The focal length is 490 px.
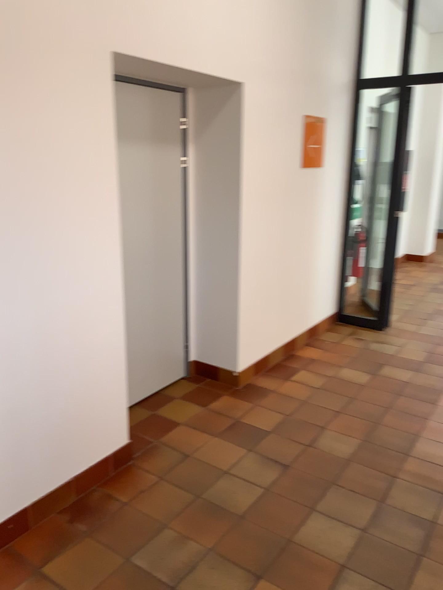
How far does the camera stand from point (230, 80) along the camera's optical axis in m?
2.98

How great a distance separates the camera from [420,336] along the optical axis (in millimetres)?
4680

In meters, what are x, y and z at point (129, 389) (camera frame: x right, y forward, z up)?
(-0.62, 3.31, -0.68)

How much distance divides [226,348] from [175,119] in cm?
165

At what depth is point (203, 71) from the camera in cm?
273

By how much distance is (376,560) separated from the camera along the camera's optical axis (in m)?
2.06

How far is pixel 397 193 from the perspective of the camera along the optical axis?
15.4ft

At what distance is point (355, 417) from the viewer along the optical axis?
3.20m

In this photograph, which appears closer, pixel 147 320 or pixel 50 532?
pixel 50 532

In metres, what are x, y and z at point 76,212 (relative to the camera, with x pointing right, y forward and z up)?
(-0.65, 2.19, 0.34)

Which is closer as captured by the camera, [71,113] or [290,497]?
[71,113]

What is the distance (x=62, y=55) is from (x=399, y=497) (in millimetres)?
2562

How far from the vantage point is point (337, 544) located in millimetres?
2143

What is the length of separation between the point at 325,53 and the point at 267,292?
2040mm

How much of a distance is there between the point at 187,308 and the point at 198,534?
1826mm

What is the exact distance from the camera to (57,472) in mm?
2332

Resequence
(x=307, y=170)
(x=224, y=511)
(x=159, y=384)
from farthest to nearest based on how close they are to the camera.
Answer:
(x=307, y=170), (x=159, y=384), (x=224, y=511)

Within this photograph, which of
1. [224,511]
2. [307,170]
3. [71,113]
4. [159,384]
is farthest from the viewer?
[307,170]

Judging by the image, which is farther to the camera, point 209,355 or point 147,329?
point 209,355

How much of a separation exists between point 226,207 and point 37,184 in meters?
1.59

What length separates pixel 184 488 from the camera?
2496 mm

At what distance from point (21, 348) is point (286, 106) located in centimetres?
259

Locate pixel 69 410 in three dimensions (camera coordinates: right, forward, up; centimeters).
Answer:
(-72, 233, -58)
